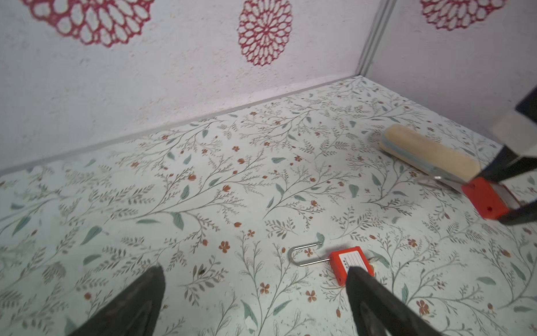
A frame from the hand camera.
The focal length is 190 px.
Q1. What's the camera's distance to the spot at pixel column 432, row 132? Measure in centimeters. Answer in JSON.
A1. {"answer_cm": 54.7}

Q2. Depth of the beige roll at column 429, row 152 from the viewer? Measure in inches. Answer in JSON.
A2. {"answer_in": 16.5}

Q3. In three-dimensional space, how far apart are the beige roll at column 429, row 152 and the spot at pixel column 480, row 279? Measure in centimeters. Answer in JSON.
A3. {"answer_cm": 21.5}

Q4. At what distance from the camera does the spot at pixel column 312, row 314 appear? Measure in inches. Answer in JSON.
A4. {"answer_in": 9.9}

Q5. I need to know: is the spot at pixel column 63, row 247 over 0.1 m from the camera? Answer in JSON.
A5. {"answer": true}

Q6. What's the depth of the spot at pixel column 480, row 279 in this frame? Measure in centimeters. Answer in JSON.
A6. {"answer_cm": 30.3}

